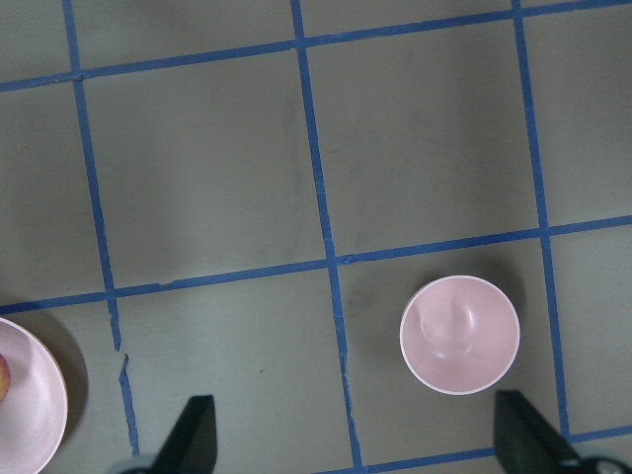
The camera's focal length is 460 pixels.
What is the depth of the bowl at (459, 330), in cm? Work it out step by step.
Physical size ≈ 12.0 cm
Edge pixels: (460, 276), (460, 394)
Apparent size = 394 − 276 = 118 px
Depth = focal length × physical size ÷ apparent size = 460 × 12.0 ÷ 118 = 46.8 cm
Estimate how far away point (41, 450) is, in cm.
49.6
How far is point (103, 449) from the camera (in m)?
0.511
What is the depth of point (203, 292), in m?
0.502
